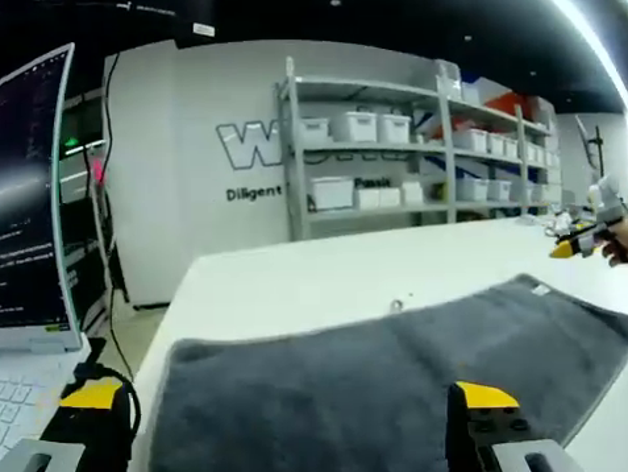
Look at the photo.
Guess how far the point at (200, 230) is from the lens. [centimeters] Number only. 256.5
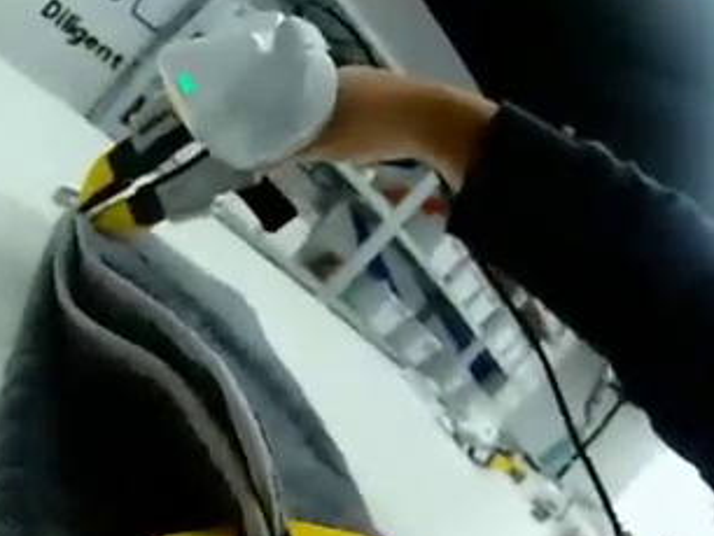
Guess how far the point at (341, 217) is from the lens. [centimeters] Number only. 320.9
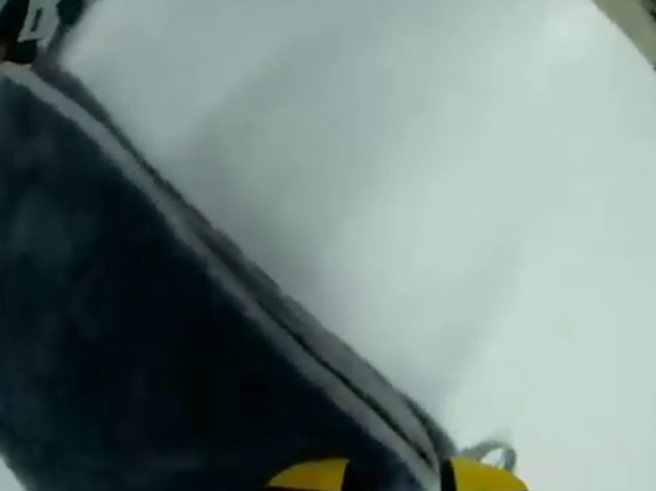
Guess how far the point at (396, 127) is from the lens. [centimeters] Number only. 15.5
